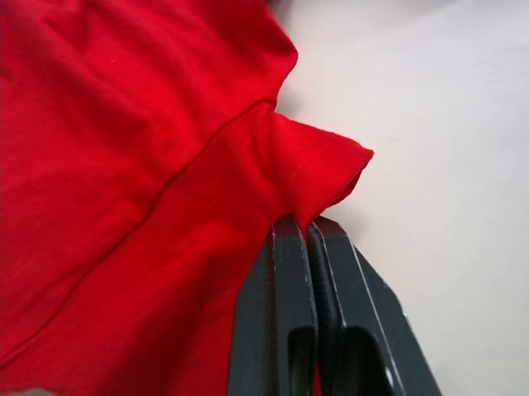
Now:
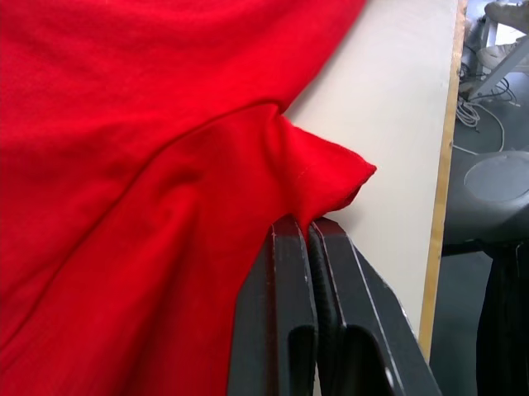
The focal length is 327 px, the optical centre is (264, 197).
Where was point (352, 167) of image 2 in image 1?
on the gripper
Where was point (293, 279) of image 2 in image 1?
on the gripper
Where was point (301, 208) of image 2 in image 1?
on the gripper
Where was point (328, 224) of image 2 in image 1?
on the gripper
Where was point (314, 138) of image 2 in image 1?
on the gripper
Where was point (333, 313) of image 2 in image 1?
on the gripper
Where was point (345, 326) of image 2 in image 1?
on the gripper
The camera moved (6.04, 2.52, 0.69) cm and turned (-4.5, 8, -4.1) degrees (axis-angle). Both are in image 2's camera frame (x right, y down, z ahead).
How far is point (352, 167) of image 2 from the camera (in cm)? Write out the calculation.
In image 1: it moves with the camera, so can't triangulate
Depth by eye ~ 9.9 cm
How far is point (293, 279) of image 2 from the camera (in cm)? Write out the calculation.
In image 1: it moves with the camera, so can't triangulate
Depth by eye ~ 6.5 cm
